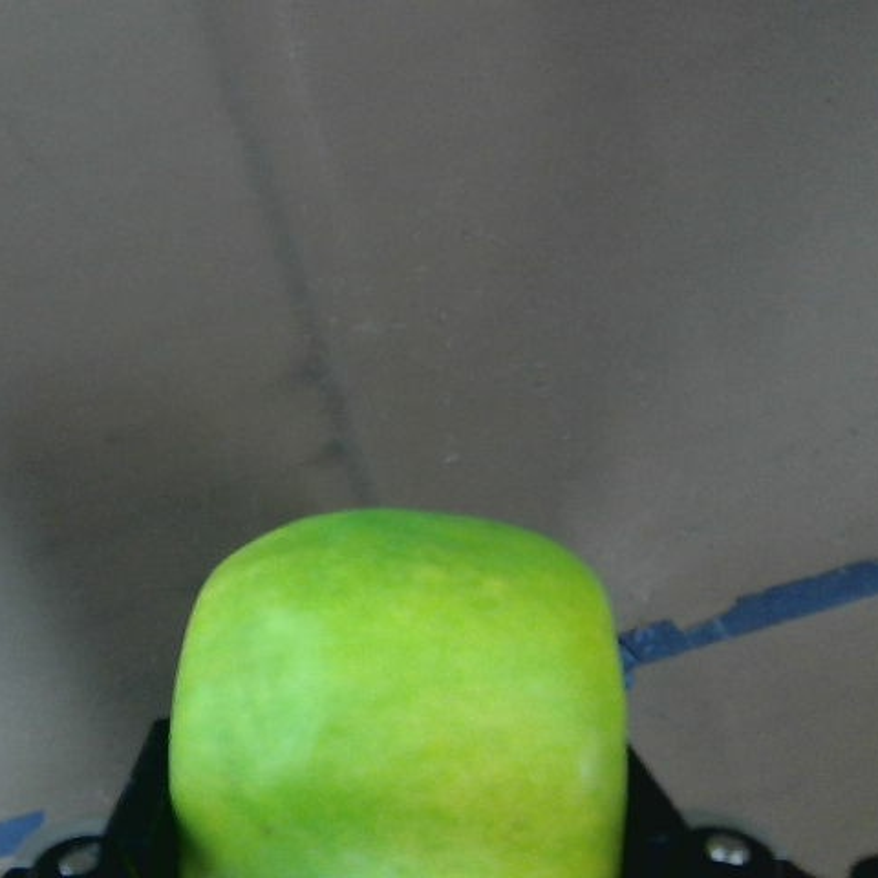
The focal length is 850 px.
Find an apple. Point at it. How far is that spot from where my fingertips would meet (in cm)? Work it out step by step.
Where the fingertips would meet: pixel (388, 746), depth ≈ 16.0 cm
Apple: pixel (401, 705), depth ≈ 11.2 cm
Ahead = object depth - fingertip depth = 11.2 - 16.0 = -4.8 cm
Right of the fingertips ≈ -0.2 cm
Down from the fingertips ≈ -2.3 cm
Straight-line distance = √(ahead² + right² + down²) = √((-4.8)² + (-0.2)² + (-2.3)²) = 5.3 cm
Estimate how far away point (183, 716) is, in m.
0.126
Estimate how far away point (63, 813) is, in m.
0.220
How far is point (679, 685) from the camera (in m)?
0.214
